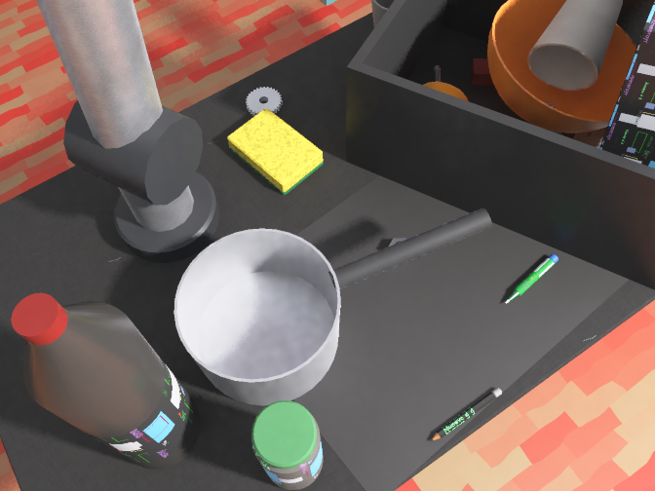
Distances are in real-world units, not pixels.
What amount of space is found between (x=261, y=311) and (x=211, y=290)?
0.064 meters

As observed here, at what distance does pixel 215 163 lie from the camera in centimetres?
82.3

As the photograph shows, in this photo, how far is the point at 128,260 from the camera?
29.61 inches

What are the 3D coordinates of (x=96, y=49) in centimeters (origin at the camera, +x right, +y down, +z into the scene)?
(-19.2, -16.3, 49.8)

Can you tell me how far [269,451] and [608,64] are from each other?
0.629 metres

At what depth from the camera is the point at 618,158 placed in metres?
0.603

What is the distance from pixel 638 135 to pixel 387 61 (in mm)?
294

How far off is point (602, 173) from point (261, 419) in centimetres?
40.4

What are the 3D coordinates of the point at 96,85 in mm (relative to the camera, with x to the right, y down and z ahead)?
(-203, -141, 527)

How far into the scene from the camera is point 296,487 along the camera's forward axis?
23.66 inches

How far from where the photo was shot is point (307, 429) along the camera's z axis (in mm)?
523

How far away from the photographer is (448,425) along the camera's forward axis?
0.641 meters

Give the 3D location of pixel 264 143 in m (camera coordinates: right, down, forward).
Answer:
(-0.083, -0.134, 0.804)

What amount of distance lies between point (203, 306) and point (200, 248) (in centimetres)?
8.2

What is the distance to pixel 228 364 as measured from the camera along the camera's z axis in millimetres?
680

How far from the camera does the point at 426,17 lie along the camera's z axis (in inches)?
32.70

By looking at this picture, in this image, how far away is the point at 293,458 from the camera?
1.678 feet

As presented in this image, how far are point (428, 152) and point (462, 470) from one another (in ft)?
2.527
